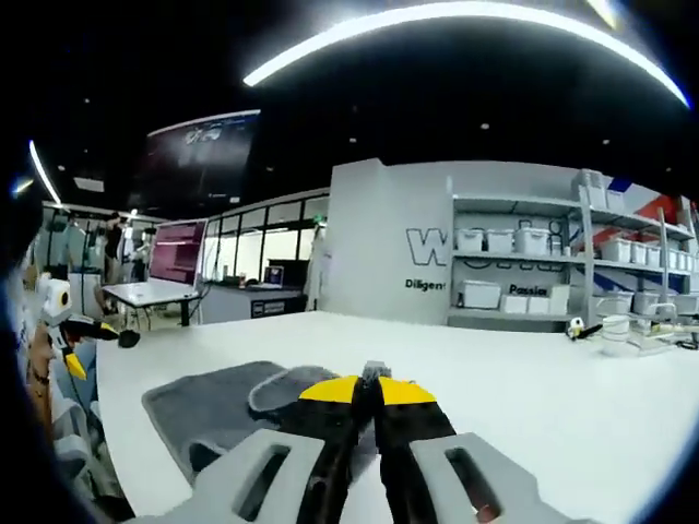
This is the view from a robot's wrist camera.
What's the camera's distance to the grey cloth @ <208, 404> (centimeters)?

25.5 centimeters

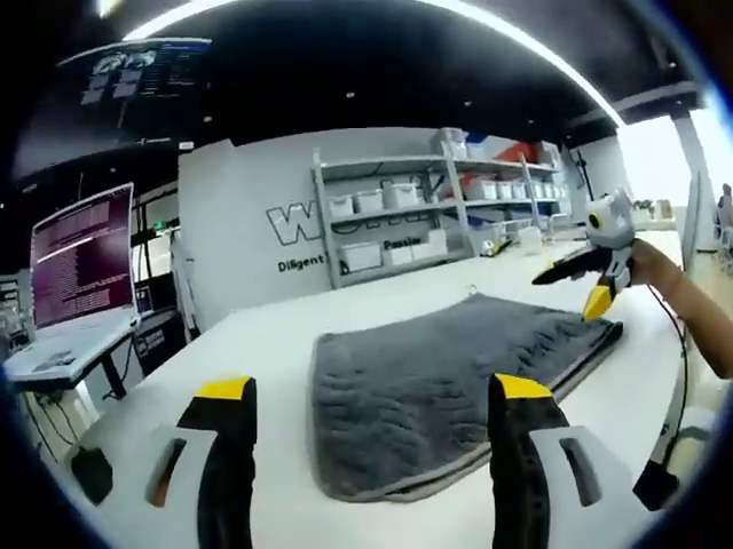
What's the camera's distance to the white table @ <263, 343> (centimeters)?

50.0 centimeters

